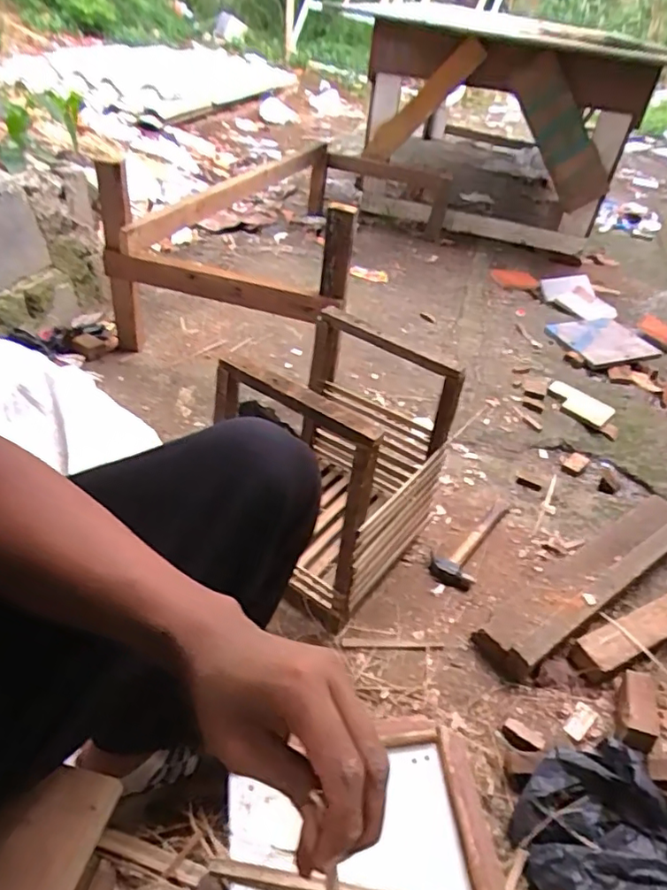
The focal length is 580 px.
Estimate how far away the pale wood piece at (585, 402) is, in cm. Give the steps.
Edges: (548, 388), (610, 420)
Actual span ≈ 18.6 cm
Span in the image = sqrt((610 - 548)^2 + (420 - 388)^2) = 70 px
Distance from the camera = focal length * actual span / span in the image = 580 * 18.6 / 70 = 154.1 cm
